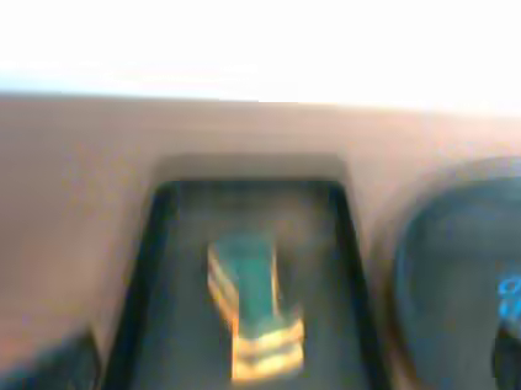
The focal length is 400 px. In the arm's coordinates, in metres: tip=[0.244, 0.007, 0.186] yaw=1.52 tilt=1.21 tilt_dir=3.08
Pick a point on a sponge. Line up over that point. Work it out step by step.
Sponge: at (255, 306)
Going straight down, the gripper lands: below the image
Error right in the image ≈ -0.024 m
Error up in the image ≈ 0.109 m
Image right, in the arm's axes = (cos(yaw), sin(yaw)) = (cos(1.52), sin(1.52)) = (0.051, 0.999)
Image up, in the arm's axes = (-sin(yaw), cos(yaw)) = (-0.999, 0.051)
Move = error right × image right + error up × image up = -0.024 × (0.051, 0.999) + 0.109 × (-0.999, 0.051) = (-0.110, -0.018) m
Goal = tip + move = (0.244, 0.007) + (-0.110, -0.018) = (0.134, -0.011) m
Distance to move = √((-0.110)² + (-0.018)²) = 0.111 m
Lined up already (within 0.02 m)? 0.111 ≥ 0.02, so no
